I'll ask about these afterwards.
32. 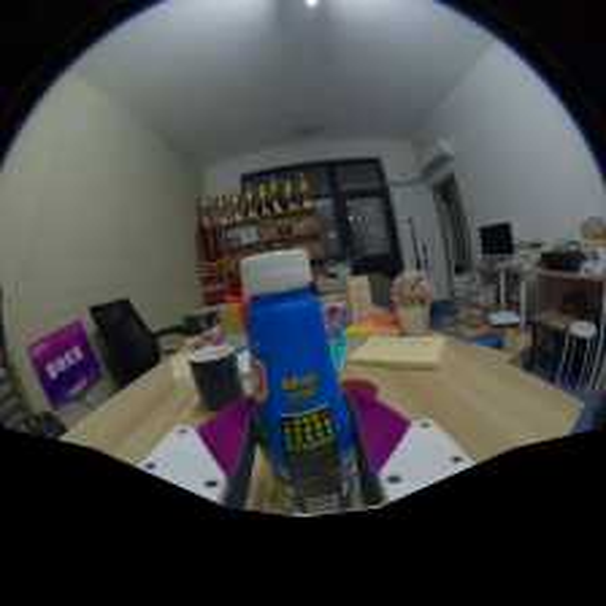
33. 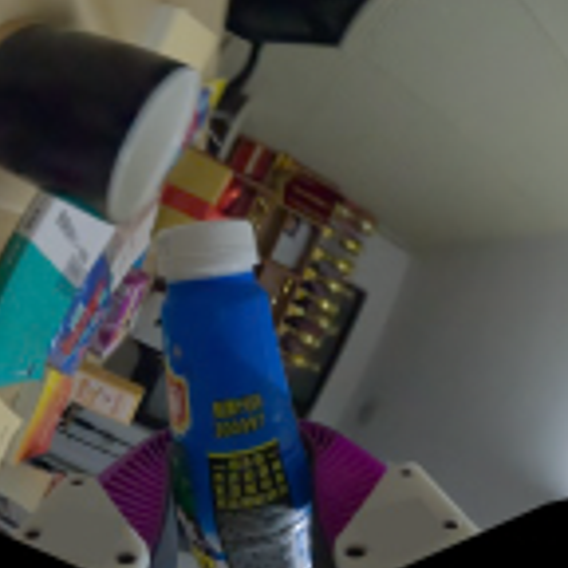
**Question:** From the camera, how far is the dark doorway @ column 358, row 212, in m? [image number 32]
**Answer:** The distance between the camera and the dark doorway @ column 358, row 212 comes out to 3.57 m.

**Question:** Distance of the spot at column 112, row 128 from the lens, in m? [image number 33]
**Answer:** Relative to the camera, the spot at column 112, row 128 sits at a depth of 0.10 m.

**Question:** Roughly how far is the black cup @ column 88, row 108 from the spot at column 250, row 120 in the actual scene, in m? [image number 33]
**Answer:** The estimated distance from the spot at column 250, row 120 to the black cup @ column 88, row 108 is 3.01 m.

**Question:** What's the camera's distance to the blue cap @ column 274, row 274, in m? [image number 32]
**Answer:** The camera sees the blue cap @ column 274, row 274 at a depth of 0.11 m.

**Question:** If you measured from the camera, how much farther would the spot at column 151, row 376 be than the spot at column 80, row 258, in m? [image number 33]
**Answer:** Compared with the spot at column 80, row 258, the spot at column 151, row 376 is farther from the lens by 2.97 m.

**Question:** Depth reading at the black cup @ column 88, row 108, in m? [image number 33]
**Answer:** The depth of the black cup @ column 88, row 108 is 0.10 m.

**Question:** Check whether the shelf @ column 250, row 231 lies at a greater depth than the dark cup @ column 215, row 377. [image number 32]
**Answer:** yes

